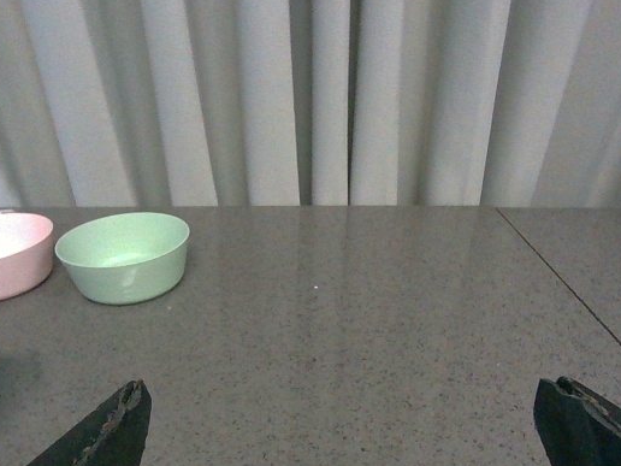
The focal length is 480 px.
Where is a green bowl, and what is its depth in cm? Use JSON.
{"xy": [125, 276], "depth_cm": 39.2}
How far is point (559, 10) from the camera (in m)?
0.508
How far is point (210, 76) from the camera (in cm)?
56.6
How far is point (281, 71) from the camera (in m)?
0.541
